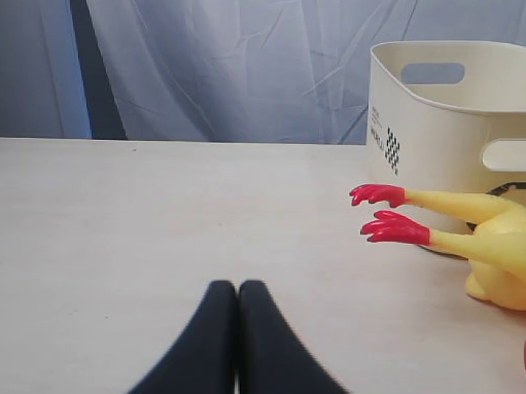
A bar sliding in from the right side of the image would reach which one last, the red feet @ [375, 193] or the small rubber chicken @ [513, 250]? the red feet
If a left-to-right scan line sweeps across the photo, does it pass the gripper after or before the small rubber chicken @ [513, 250]? before
Would someone who claims the red feet @ [375, 193] lies right of the image centre be mistaken? no
